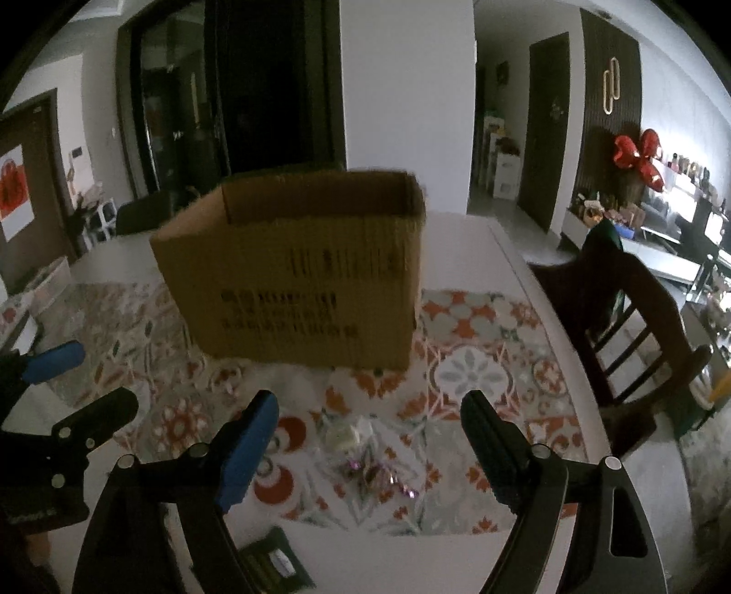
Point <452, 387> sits 24.6 cm from the camera.
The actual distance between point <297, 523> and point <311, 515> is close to 1.3 cm.
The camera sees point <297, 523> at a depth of 15.6 cm.
